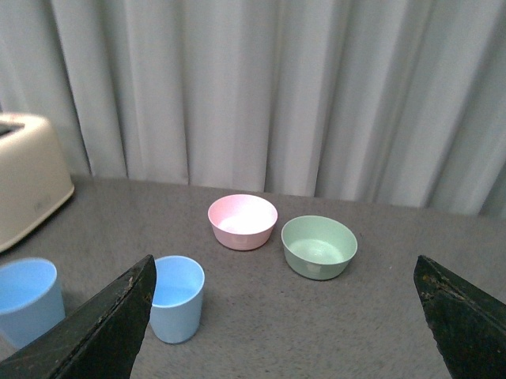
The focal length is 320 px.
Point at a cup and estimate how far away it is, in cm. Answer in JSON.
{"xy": [176, 307], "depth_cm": 33.2}
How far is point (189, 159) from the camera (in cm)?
69.9
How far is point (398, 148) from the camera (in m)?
0.672
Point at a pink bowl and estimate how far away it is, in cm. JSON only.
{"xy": [243, 219], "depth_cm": 60.0}
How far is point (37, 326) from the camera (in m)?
0.345
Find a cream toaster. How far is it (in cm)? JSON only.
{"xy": [35, 183], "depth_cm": 53.3}
